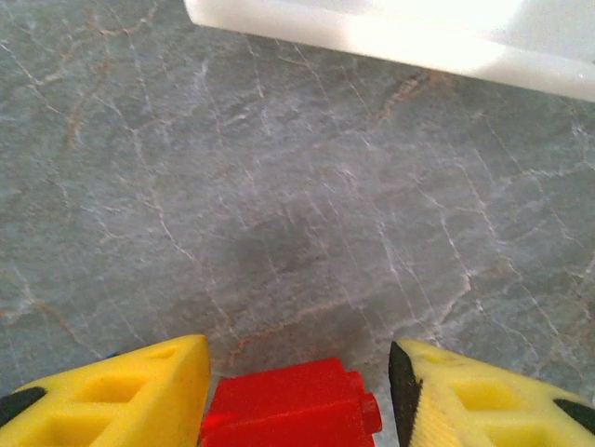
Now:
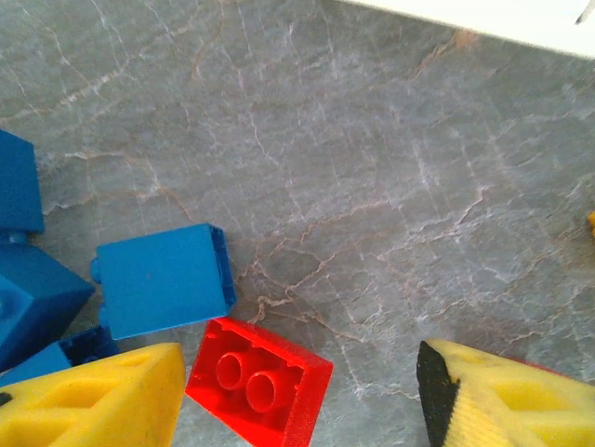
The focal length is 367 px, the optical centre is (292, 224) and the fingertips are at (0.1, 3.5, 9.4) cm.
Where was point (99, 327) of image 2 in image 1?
out of view
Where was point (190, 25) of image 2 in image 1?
[62, 70]
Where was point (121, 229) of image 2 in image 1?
out of view
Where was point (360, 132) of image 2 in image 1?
[304, 208]
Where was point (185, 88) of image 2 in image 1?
[61, 161]
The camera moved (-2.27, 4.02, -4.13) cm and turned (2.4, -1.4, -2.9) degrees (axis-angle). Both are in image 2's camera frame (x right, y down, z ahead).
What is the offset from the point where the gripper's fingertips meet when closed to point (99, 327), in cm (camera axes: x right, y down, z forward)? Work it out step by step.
Match in image 1: out of view, so can't triangulate
Depth: about 14.3 cm
Right of the camera = (x - centre x) * depth / focal length = (99 - 292) * 14.3 / 367 = -7.5 cm
Down from the camera = (y - centre y) * depth / focal length = (327 - 224) * 14.3 / 367 = 4.0 cm
From the fingertips = (right, down, depth) - fingertips = (-7.5, 4.0, 14.3) - (0.1, 3.5, 9.4) = (-7.6, 0.5, 4.9) cm
Between the fingers? no
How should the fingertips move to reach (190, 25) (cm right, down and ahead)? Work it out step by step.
Match in image 1: (62, 70)
Lens distortion: small
Without the rotation = (62, 70) rotated by (-2.4, 1.4, 2.9) degrees = (85, 79)
Parallax in x = 85 - 190 = -105 px
Pixels from centre = 85 - 292 = -207 px
Depth = (focal length * move right - pixels from centre * move ahead) / parallax = (367 * (-2.27) - (-207) * (-4.13)) / (-105) = (-833.09 - 854.91) / (-105) = -1688 / (-105) = 16.1 cm
Right of the camera = (x - centre x) * depth / focal length = (190 - 292) * 16.1 / 367 = -4.5 cm
Down from the camera = (y - centre y) * depth / focal length = (25 - 224) * 16.1 / 367 = -8.7 cm
From the fingertips = (right, down, depth) - fingertips = (-4.5, -8.7, 16.1) - (0.1, 3.5, 9.4) = (-4.6, -12.2, 6.7) cm
Between the fingers? no
